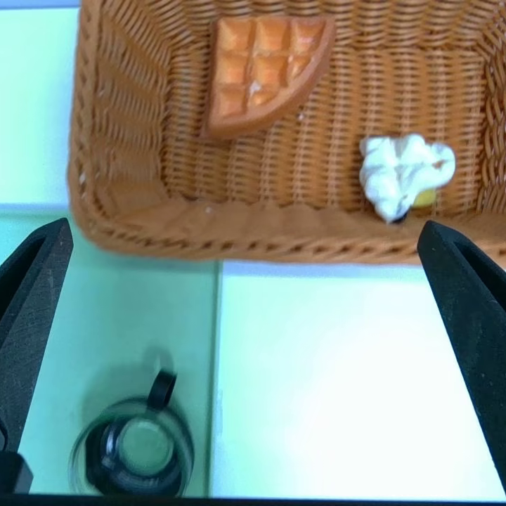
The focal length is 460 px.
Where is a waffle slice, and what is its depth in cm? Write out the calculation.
Pixel: (263, 71)
Edge pixels: (212, 72), (316, 81)
Apparent size = sqrt((316 - 212)**2 + (81 - 72)**2) = 104 px
Actual size ~ 6.7 cm
Depth = focal length * actual size / apparent size = 460 * 6.7 / 104 = 29.6 cm
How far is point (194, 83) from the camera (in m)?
0.33
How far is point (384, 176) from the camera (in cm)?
28.6
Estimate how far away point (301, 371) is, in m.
0.33
